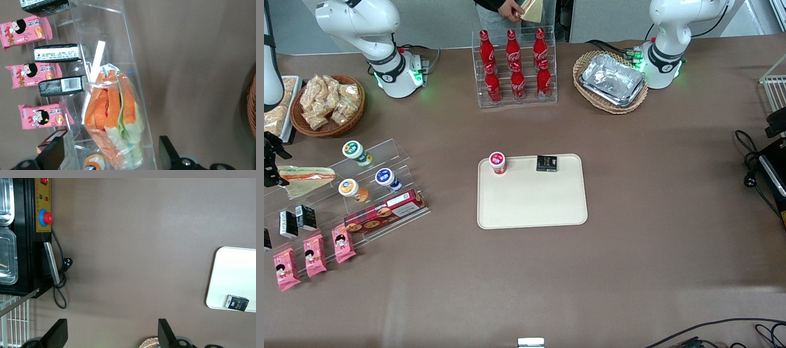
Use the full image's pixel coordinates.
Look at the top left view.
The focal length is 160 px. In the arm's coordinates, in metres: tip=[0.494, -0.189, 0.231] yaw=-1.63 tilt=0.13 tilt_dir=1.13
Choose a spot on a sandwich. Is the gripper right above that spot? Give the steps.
Sandwich: pixel (112, 121)
Where the gripper would land: (112, 137)
Offset right in the image ~ 0.003 m
Offset up in the image ~ 0.019 m
Image right, in the arm's axes = (cos(yaw), sin(yaw)) = (cos(-1.63), sin(-1.63)) = (-0.059, -0.998)
Image up, in the arm's axes = (-sin(yaw), cos(yaw)) = (0.998, -0.059)
Move = offset right * image right + offset up * image up = 0.003 * (-0.059, -0.998) + 0.019 * (0.998, -0.059) = (0.019, -0.004) m
Target = tip + move = (0.494, -0.189) + (0.019, -0.004) = (0.513, -0.193) m
Distance to move = sqrt(0.019**2 + (-0.004)**2) = 0.019 m
Lined up (within 0.02 m)? 0.019 < 0.02, so yes
